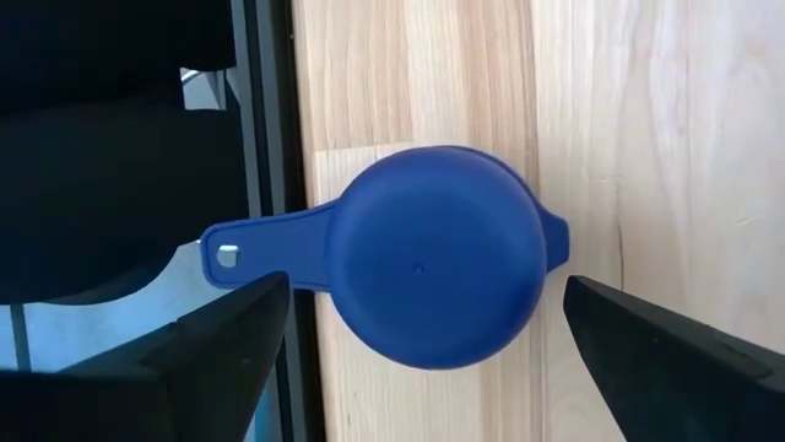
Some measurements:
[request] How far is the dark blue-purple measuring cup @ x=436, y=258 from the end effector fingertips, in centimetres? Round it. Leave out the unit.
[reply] 1
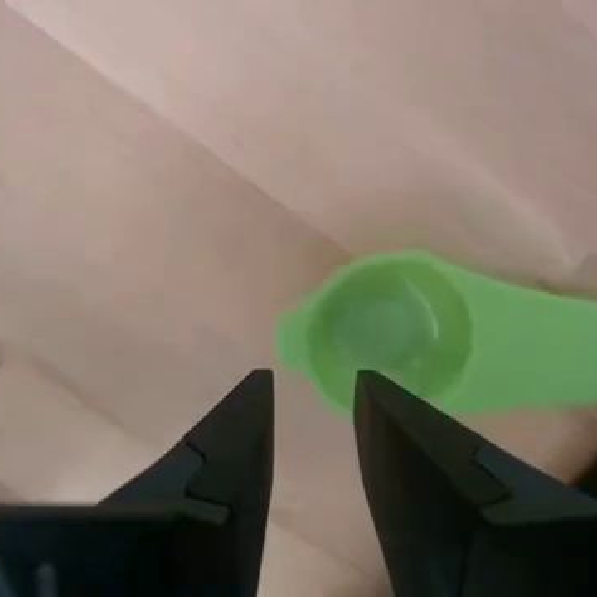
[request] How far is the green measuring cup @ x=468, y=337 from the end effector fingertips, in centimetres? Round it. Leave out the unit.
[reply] 7
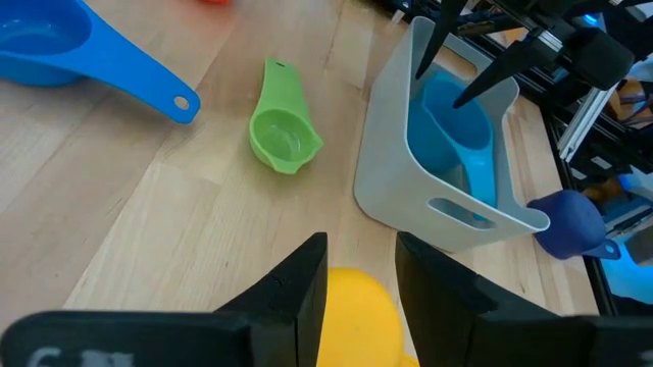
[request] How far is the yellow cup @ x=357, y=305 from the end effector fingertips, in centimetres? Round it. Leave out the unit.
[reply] 9
